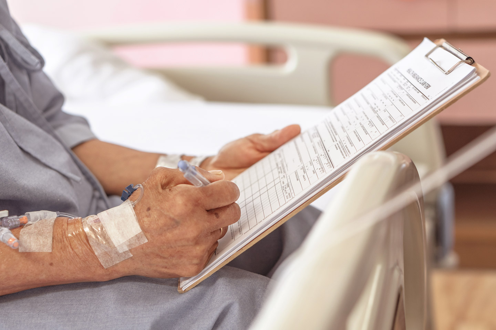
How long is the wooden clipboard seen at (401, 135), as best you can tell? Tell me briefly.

About 30.7 cm.

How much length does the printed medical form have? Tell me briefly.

Around 30.6 cm long.

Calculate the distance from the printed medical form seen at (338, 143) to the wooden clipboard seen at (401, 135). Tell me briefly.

Around 6.2 cm, point to point.

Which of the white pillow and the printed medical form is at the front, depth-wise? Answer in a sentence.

It looks like the printed medical form is nearer.

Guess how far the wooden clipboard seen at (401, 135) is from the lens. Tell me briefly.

56.6 cm, roughly.

